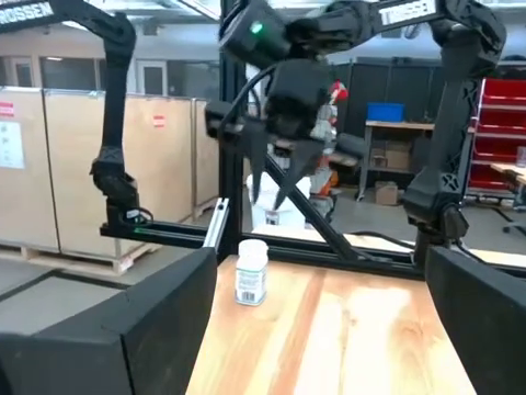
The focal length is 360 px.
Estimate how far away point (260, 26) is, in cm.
38.4
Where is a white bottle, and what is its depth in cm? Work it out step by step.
Location: (252, 263)
Opposite edges: (249, 304), (253, 239)
Apparent size = √((253 − 249)² + (304 − 239)²) = 65 px
Physical size ≈ 9.0 cm
Depth = focal length × physical size / apparent size = 360 × 9.0 / 65 = 49.8 cm
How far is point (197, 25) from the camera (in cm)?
432.8
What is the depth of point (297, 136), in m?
0.385
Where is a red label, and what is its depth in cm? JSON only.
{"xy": [3, 108], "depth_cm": 202.7}
